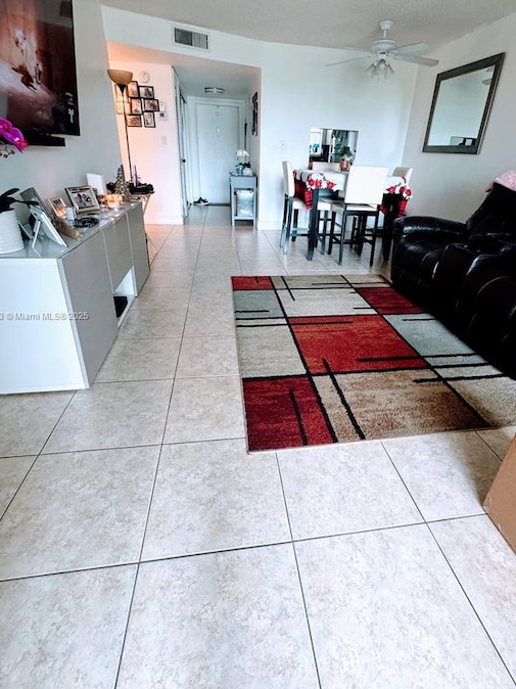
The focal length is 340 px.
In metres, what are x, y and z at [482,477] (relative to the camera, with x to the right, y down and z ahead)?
(0.88, 0.51, 1.31)

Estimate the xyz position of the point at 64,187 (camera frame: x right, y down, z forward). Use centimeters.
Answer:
(-139, -116, 248)

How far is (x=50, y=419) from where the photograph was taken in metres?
1.59

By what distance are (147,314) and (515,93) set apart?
3909 millimetres

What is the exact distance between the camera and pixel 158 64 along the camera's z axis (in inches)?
165

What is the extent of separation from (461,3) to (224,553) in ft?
14.7

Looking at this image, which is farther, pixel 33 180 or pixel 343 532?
pixel 33 180

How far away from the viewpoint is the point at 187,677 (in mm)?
862

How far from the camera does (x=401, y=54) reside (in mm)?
3181

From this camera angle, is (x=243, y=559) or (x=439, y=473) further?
(x=439, y=473)

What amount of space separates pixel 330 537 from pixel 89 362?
134 centimetres

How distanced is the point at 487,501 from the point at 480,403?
637mm

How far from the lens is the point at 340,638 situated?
91 cm

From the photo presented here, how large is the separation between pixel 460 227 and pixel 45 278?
3.05m

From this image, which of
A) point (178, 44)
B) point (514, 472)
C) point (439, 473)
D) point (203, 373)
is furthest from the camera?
point (178, 44)

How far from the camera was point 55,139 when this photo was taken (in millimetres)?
2122

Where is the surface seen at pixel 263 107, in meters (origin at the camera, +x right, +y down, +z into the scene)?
(0.08, -3.28, 4.40)

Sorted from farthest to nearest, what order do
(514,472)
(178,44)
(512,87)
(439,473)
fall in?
(178,44) → (512,87) → (439,473) → (514,472)

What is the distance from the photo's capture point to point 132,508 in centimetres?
123

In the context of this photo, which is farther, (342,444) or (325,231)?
(325,231)

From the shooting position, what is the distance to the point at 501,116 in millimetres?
3024

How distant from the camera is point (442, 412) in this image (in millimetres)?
1614

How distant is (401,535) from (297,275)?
8.36 feet
